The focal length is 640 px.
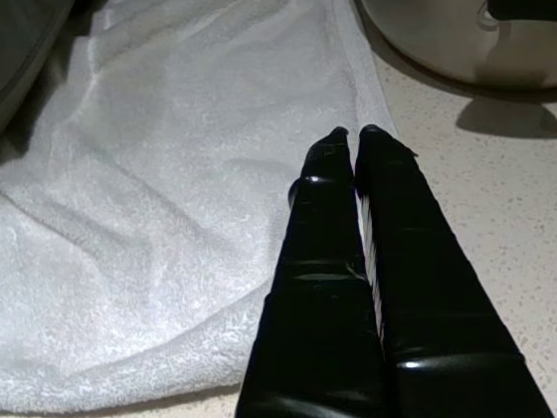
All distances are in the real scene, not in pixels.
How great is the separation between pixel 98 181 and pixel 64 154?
33mm

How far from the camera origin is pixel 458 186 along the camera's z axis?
401 millimetres

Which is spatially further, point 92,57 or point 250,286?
point 92,57

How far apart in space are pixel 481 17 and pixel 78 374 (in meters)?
0.315

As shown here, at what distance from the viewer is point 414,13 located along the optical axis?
43.2 centimetres

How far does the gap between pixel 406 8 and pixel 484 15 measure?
0.197 ft

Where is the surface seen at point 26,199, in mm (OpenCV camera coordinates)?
(-152, -6, 394)

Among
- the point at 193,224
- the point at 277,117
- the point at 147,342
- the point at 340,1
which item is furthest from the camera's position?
the point at 340,1

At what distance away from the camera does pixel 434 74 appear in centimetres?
48.0

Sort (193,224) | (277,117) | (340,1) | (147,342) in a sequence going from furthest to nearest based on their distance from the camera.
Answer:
(340,1)
(277,117)
(193,224)
(147,342)

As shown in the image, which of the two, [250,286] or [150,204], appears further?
[150,204]

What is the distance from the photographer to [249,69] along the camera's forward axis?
1.580 feet

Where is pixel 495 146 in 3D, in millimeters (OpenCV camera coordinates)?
(146, -42, 423)

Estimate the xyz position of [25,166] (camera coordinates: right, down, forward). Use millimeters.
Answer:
(-158, -27, 407)

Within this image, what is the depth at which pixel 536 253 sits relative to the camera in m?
0.364

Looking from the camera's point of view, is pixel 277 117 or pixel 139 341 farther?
pixel 277 117

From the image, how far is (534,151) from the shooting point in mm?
419

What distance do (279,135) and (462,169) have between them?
0.122 meters

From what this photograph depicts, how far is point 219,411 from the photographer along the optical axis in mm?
309

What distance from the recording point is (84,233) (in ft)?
1.242

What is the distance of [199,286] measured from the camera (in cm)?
35.3

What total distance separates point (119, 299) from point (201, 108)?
0.160 m

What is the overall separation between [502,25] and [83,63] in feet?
0.974
